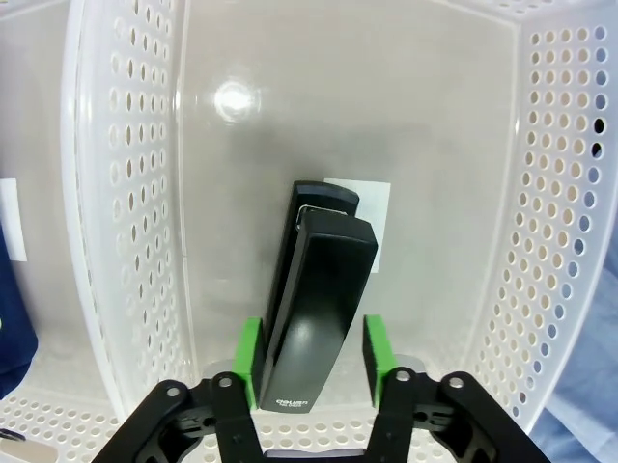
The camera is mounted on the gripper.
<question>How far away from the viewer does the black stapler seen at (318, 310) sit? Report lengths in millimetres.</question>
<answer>I'd say 135 mm.</answer>
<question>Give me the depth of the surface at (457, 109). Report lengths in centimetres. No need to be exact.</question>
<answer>Roughly 17 cm.</answer>
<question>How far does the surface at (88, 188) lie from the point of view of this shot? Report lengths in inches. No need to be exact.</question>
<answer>Its depth is about 3 in.</answer>
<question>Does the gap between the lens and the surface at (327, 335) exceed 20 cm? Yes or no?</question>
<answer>no</answer>
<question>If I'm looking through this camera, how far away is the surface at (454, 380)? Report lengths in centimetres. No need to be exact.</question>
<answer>Roughly 10 cm.</answer>
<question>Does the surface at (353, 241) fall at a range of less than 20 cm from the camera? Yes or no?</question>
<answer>yes</answer>
